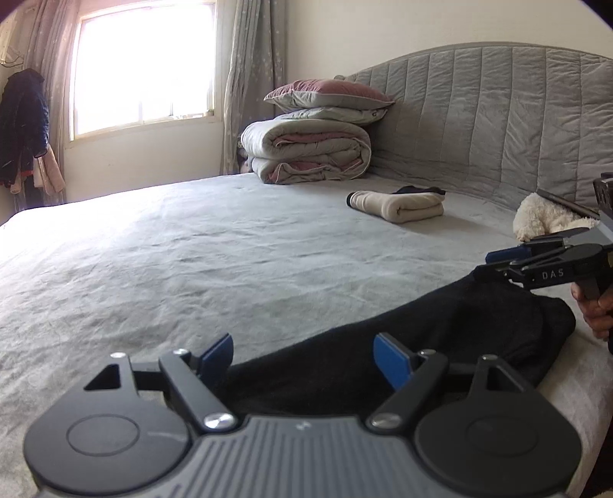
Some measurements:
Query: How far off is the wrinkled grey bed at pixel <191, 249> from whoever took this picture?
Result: 455 mm.
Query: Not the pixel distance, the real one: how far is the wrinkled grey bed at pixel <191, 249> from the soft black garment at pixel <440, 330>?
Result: 393 mm.
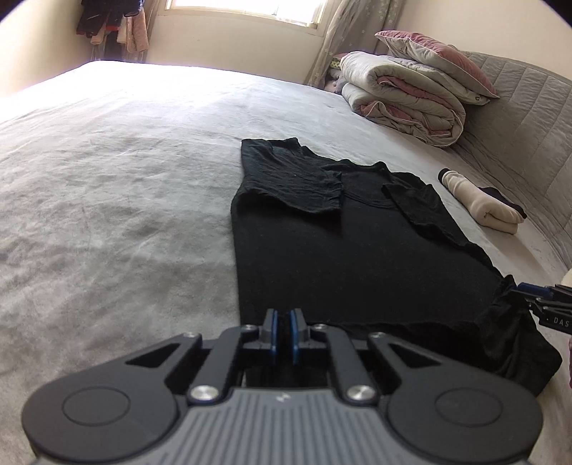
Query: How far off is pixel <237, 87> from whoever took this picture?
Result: 760 mm.
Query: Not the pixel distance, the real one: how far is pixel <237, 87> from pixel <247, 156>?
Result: 609 mm.
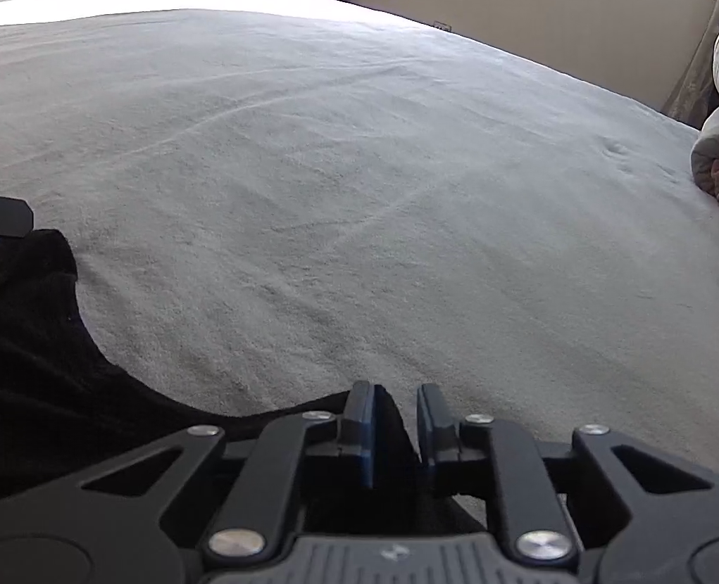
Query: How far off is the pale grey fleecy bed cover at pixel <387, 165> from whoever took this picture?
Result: 404 mm.
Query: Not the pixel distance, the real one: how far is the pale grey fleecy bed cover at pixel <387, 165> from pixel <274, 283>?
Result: 186 mm.
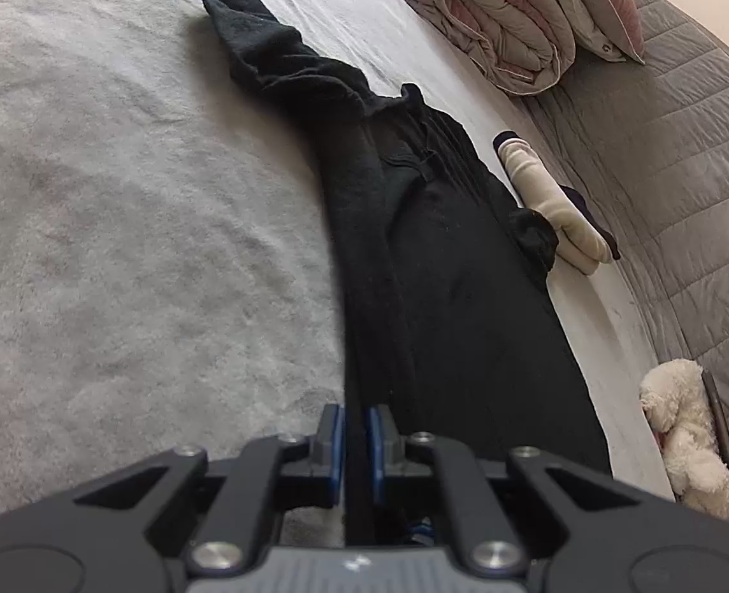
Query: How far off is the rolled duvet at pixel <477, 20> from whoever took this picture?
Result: 937 mm.
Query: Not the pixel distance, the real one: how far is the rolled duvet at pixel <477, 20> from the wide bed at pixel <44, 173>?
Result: 1071 mm.
